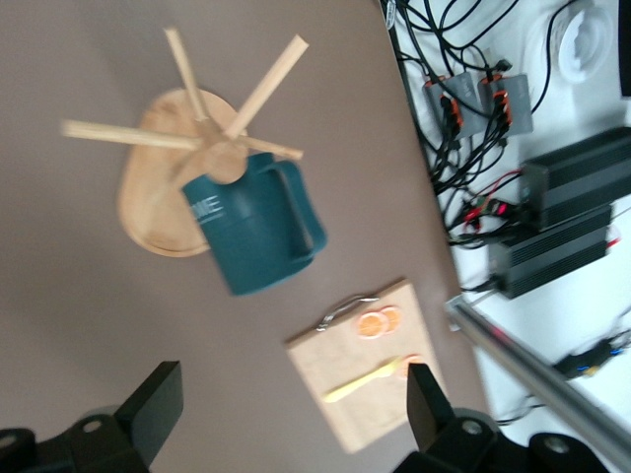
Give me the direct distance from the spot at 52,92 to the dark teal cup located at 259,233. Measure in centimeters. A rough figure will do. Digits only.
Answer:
32
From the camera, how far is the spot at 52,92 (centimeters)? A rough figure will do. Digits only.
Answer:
42
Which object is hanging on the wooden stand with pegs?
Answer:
A teal mug
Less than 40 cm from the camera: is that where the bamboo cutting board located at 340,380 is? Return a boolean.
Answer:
false
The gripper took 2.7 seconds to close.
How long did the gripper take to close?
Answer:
2.7 seconds
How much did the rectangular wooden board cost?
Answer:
The photo doesn't show its price, so I can't tell.
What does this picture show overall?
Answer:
A teal mug on a wooden mug stand and a small cutting board with orange slices and a yellow utensil sit on a brownish surface, with black cables and electronics off to the side.
